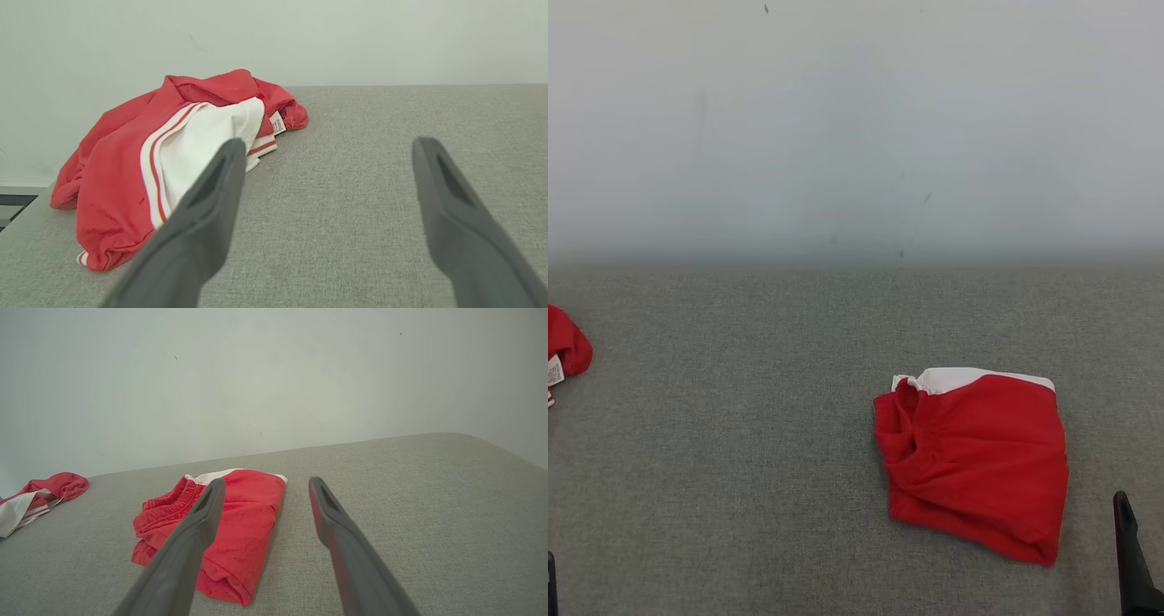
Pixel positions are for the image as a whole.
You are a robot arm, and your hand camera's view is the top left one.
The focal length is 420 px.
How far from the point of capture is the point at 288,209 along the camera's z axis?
31.4cm

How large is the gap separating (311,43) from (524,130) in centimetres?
38.8

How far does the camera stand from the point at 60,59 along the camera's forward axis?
2.527ft

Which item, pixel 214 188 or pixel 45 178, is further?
pixel 45 178

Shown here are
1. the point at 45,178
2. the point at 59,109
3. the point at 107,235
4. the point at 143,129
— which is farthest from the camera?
the point at 45,178

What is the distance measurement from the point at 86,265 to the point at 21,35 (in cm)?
63.0

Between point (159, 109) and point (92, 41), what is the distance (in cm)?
41.0

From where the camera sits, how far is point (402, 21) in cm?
62.7

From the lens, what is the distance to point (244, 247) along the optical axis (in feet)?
0.95

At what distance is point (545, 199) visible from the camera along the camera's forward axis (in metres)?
0.28

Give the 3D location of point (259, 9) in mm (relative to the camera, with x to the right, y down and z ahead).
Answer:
(-21, -232, 661)

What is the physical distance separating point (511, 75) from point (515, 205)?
0.45 meters

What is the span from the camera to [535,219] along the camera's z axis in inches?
10.59

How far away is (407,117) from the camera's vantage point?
1.343ft

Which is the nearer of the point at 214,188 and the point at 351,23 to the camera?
the point at 214,188

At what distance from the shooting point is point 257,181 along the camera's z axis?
348mm

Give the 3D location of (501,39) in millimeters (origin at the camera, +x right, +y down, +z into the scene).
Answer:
(360, -181, 611)
